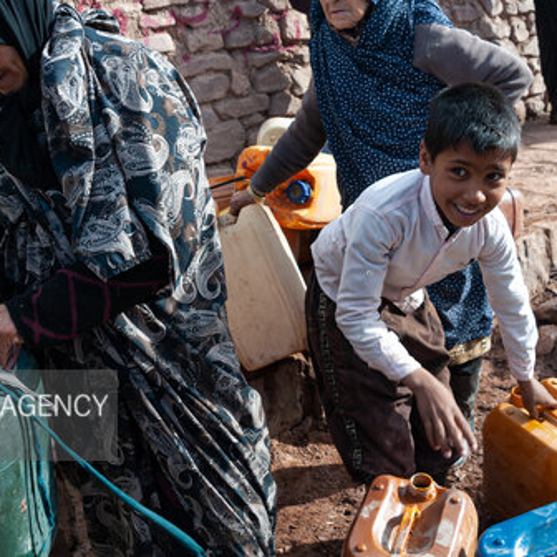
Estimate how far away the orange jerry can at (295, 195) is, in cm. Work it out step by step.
Opposite edges: (233, 186), (337, 186)
Physical size ~ 36.6 cm
Size in pixels = 337 - 233 = 104 px
Focal length ~ 770 px
Distance from the camera = focal length * physical size / size in pixels = 770 * 36.6 / 104 = 271.0 cm
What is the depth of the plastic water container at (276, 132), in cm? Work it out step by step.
Opposite edges: (283, 117), (258, 145)
Physical size ~ 17.5 cm
Size in pixels = sqrt((283 - 258)**2 + (145 - 117)**2) = 38 px
Distance from the camera = focal length * physical size / size in pixels = 770 * 17.5 / 38 = 354.6 cm
